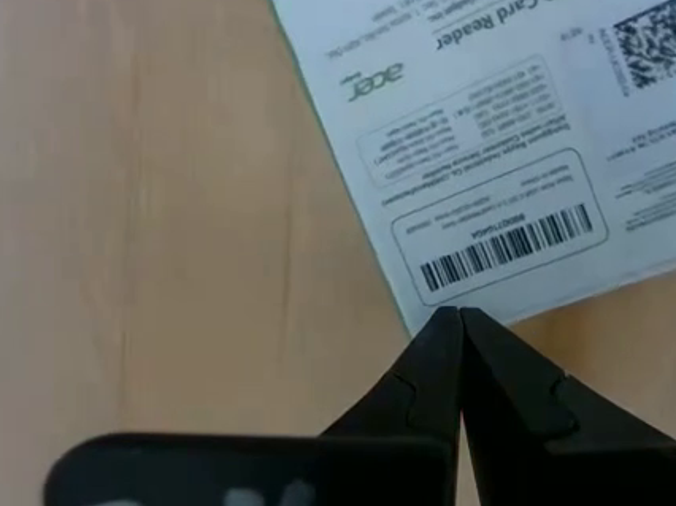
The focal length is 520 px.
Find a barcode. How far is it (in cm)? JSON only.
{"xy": [508, 246], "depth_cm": 10.2}
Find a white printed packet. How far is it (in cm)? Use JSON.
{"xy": [579, 126], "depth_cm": 9.8}
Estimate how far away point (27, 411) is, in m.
0.146
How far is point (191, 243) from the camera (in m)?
0.131
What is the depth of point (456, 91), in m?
0.101
